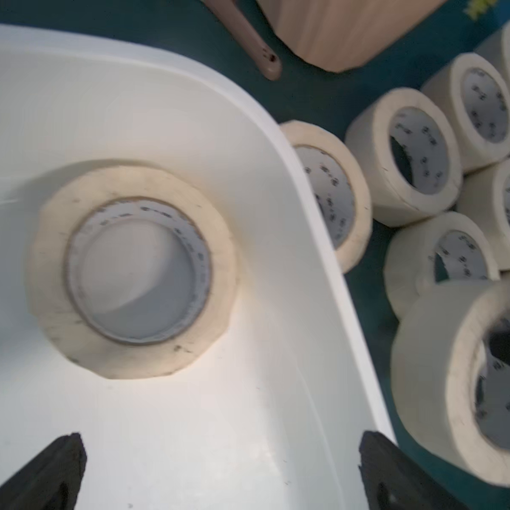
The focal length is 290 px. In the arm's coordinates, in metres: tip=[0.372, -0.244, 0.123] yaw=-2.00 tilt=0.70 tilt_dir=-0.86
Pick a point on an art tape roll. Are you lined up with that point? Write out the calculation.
Art tape roll: pixel (399, 139)
Going straight down, the gripper lands at: (172, 369)
Error right in the image ≈ 0.229 m
Error up in the image ≈ 0.203 m
Image right, in the arm's axes = (cos(yaw), sin(yaw)) = (cos(-2.00), sin(-2.00)) = (-0.416, -0.909)
Image up, in the arm's axes = (-sin(yaw), cos(yaw)) = (0.909, -0.416)
Move = error right × image right + error up × image up = 0.229 × (-0.416, -0.909) + 0.203 × (0.909, -0.416) = (0.089, -0.293) m
New position = tip + move = (0.372, -0.244) + (0.089, -0.293) = (0.461, -0.537) m
Distance to move = √(0.089² + (-0.293)²) = 0.306 m
Lined up (within 0.02 m)? 0.306 ≥ 0.02, so no
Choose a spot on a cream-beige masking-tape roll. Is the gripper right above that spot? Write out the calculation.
Cream-beige masking-tape roll: pixel (467, 87)
Going straight down, the gripper lands at: (172, 369)
Error right in the image ≈ 0.312 m
Error up in the image ≈ 0.264 m
Image right, in the arm's axes = (cos(yaw), sin(yaw)) = (cos(-2.00), sin(-2.00)) = (-0.416, -0.909)
Image up, in the arm's axes = (-sin(yaw), cos(yaw)) = (0.909, -0.416)
Move = error right × image right + error up × image up = 0.312 × (-0.416, -0.909) + 0.264 × (0.909, -0.416) = (0.110, -0.393) m
New position = tip + move = (0.372, -0.244) + (0.110, -0.393) = (0.482, -0.637) m
Distance to move = √(0.110² + (-0.393)²) = 0.408 m
Lined up (within 0.02 m)? 0.408 ≥ 0.02, so no
